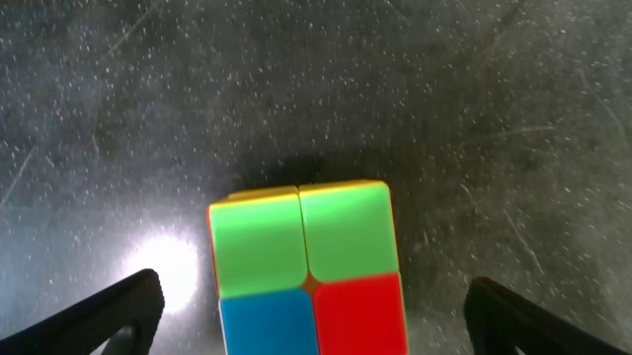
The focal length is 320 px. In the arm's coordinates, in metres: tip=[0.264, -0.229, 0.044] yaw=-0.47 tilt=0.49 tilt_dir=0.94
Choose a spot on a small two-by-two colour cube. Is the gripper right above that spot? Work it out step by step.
Small two-by-two colour cube: pixel (306, 266)
Going straight down, the gripper lands at: (314, 275)
Offset right in the picture: about -0.003 m
Offset up in the picture: about 0.003 m
Picture right, in the arm's axes = (cos(yaw), sin(yaw)) = (cos(-0.47), sin(-0.47)) = (0.892, -0.453)
Picture up, in the arm's axes = (-sin(yaw), cos(yaw)) = (0.453, 0.892)
Move = offset right * picture right + offset up * picture up = -0.003 * (0.892, -0.453) + 0.003 * (0.453, 0.892) = (-0.001, 0.004) m
Target = tip + move = (0.264, -0.229) + (-0.001, 0.004) = (0.263, -0.225) m
Length of the move = sqrt((-0.001)^2 + 0.004^2) = 0.004 m
Lined up (within 0.02 m)? 0.004 < 0.02, so yes
